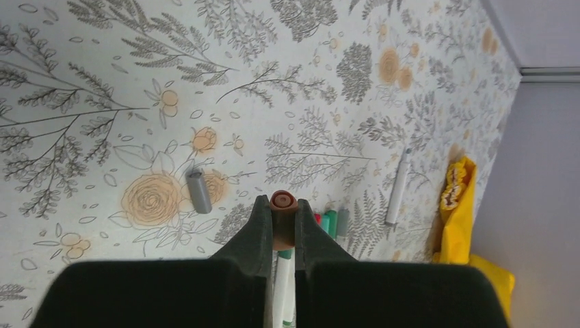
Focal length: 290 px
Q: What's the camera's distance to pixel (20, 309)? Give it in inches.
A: approx. 6.7 inches
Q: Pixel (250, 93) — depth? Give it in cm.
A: approx. 23.4 centimetres
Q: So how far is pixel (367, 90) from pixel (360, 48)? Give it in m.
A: approx. 0.047 metres
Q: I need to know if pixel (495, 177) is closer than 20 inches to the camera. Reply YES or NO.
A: NO
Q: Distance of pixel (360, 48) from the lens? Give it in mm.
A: approx. 304 millimetres
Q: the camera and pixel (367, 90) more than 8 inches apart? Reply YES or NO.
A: YES
